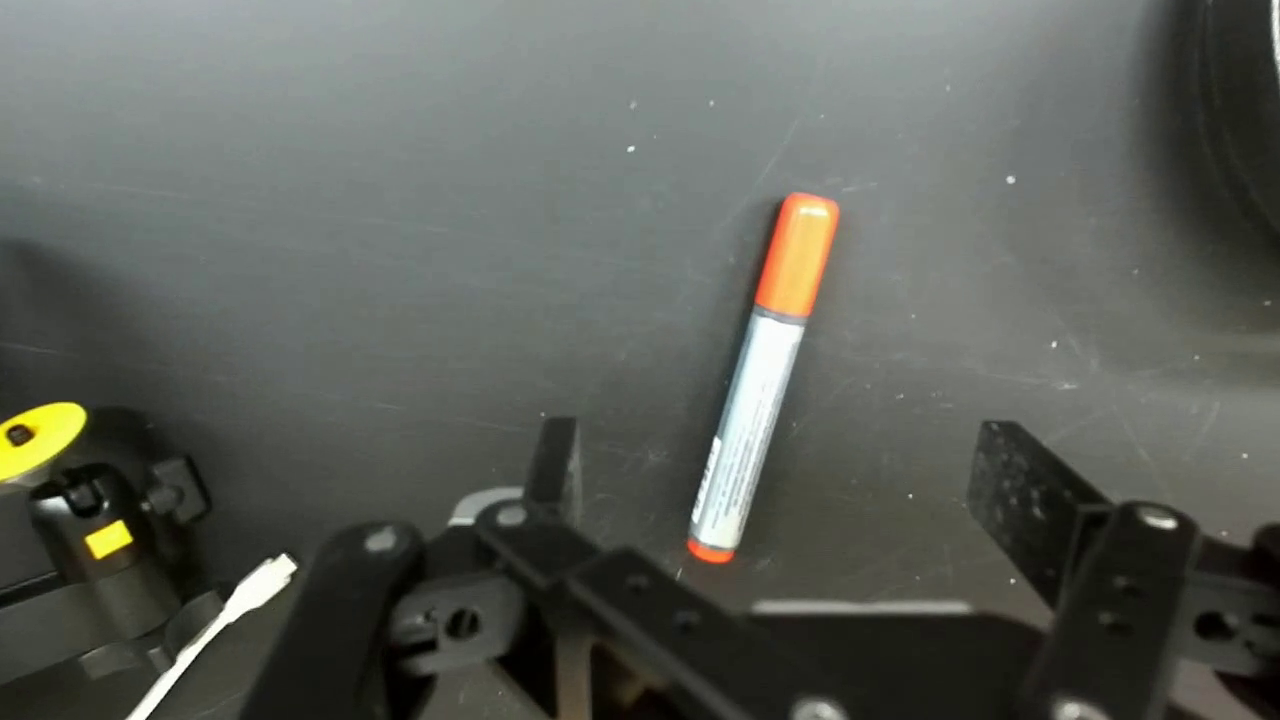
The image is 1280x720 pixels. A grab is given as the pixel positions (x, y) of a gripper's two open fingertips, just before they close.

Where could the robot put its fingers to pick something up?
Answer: [[698, 369], [810, 393]]

